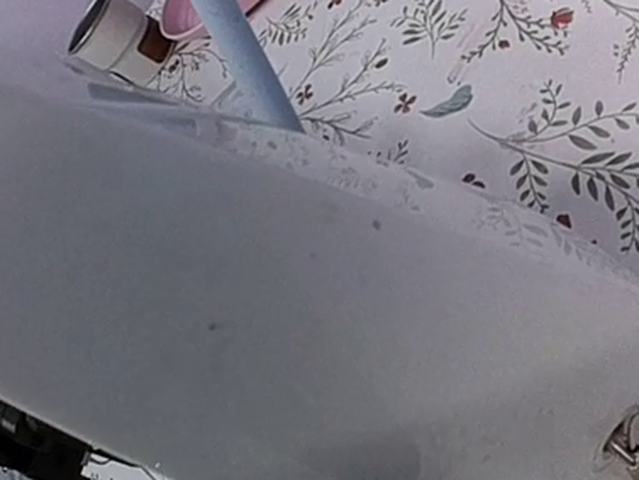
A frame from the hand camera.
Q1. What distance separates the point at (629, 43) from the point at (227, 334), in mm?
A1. 202 mm

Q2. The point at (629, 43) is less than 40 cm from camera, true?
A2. yes

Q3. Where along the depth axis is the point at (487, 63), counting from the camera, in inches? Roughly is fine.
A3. 10 in

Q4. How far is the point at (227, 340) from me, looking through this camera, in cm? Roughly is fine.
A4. 10 cm

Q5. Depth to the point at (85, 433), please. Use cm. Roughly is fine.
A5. 10 cm

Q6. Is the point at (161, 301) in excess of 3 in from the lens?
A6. yes

